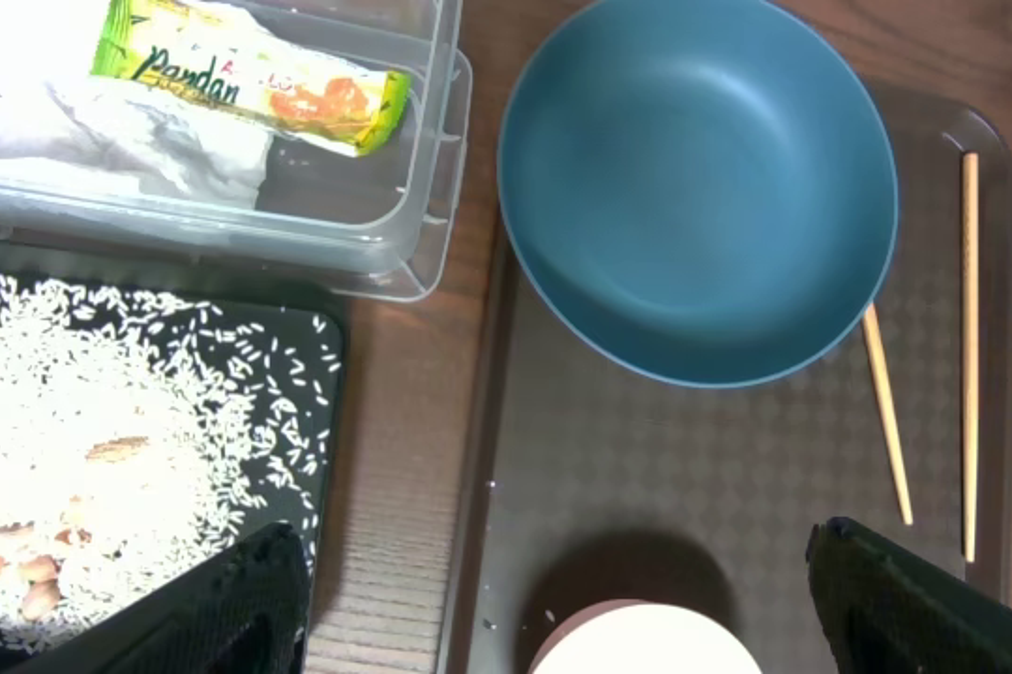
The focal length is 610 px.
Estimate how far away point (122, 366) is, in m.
0.285
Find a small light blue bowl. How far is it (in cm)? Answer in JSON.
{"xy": [701, 186], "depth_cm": 34.1}
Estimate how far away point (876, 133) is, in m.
0.307
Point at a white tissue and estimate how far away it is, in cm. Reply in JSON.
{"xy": [75, 131], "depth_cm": 26.9}
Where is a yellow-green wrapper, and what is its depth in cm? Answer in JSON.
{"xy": [180, 45], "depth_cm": 28.5}
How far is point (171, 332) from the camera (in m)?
0.290
